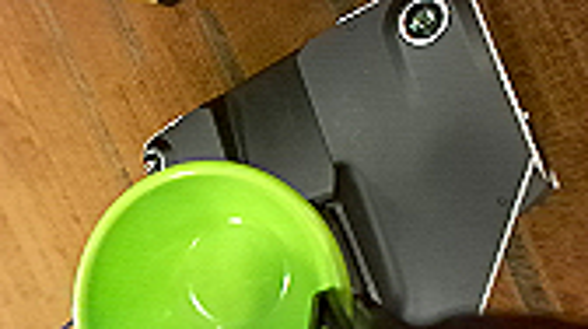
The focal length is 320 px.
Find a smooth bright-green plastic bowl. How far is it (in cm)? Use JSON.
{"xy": [204, 250], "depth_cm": 16.5}
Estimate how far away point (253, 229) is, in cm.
16.2
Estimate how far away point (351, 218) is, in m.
0.414
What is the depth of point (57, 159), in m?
1.320
